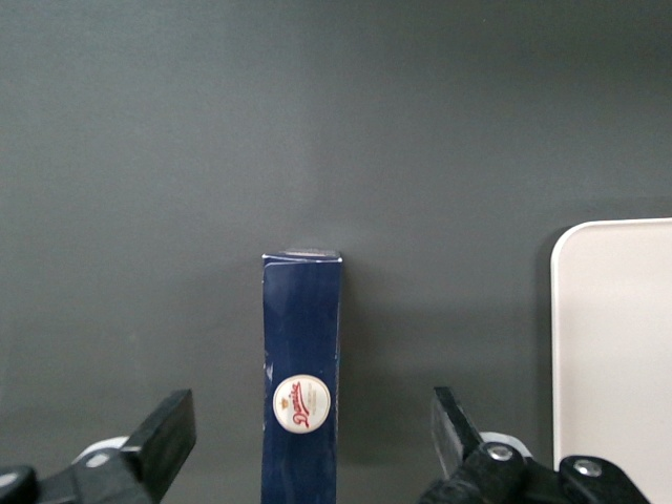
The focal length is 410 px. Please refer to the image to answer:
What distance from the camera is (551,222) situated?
33.7 centimetres

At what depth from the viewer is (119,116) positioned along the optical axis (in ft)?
1.04

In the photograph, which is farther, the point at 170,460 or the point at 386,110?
the point at 386,110

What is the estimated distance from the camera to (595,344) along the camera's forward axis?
13.32 inches

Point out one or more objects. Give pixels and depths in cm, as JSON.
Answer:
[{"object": "round white-red logo", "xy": [302, 402], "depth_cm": 21.3}]

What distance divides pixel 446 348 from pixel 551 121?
0.21 meters

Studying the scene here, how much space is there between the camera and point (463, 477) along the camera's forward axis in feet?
0.30

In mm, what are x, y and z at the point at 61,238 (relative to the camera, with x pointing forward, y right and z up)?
(320, -219, 15)

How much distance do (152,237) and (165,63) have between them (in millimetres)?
137

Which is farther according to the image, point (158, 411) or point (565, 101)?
point (565, 101)

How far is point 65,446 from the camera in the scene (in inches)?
12.88

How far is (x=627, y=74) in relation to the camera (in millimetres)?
333

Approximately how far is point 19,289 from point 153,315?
0.348ft

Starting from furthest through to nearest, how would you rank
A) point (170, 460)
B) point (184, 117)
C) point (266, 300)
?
point (184, 117) → point (266, 300) → point (170, 460)

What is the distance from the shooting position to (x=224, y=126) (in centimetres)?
32.2

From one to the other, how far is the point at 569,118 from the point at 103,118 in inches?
14.77

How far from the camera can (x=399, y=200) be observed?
33.1cm

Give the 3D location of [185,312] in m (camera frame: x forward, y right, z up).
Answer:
(0.328, -0.124, -0.044)
